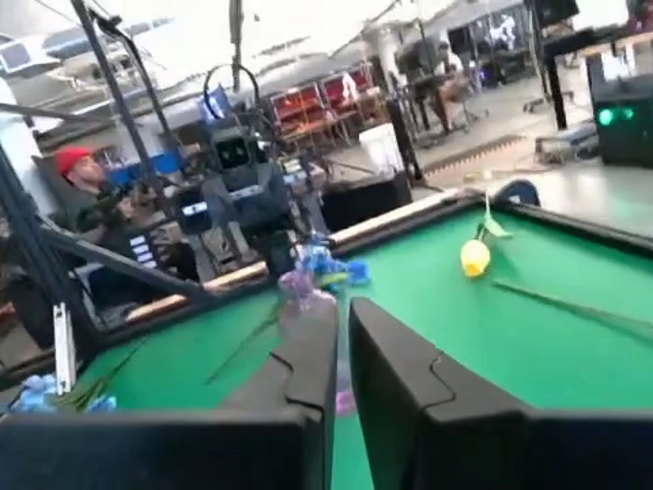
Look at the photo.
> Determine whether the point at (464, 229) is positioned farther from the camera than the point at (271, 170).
yes
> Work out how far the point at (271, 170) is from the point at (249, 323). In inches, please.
approximately 9.3 in
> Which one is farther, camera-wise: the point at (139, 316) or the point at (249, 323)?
the point at (139, 316)
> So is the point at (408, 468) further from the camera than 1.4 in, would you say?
yes
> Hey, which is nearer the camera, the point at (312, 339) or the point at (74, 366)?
the point at (312, 339)
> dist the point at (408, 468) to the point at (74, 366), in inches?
approximately 30.3 in
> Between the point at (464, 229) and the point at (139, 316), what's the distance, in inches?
approximately 24.2 in
